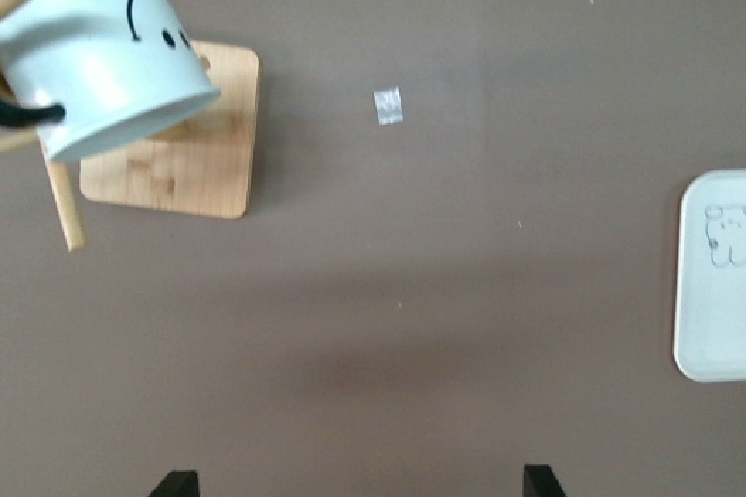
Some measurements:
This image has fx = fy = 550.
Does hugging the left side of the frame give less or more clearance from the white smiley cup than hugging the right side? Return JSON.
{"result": "less"}
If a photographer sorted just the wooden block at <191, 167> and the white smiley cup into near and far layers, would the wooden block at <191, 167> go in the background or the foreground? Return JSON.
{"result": "the background"}
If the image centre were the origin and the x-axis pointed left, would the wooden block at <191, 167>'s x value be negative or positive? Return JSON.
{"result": "positive"}
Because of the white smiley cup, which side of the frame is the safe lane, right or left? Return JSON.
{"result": "right"}
